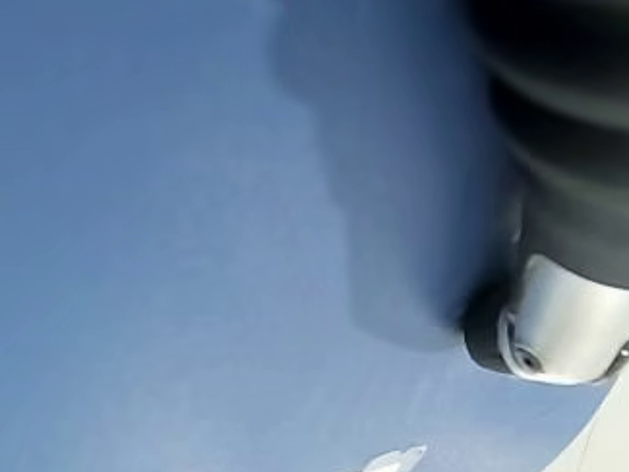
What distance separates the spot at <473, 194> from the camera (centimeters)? I'd say 9.1 cm.
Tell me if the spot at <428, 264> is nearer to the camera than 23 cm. yes
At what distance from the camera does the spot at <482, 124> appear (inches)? I'd estimate 3.4 in.
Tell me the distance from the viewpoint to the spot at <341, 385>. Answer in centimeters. 10.0 cm.
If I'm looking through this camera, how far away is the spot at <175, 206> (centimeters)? I'd say 6.7 cm.
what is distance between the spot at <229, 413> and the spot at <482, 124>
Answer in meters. I'd say 0.056 m.
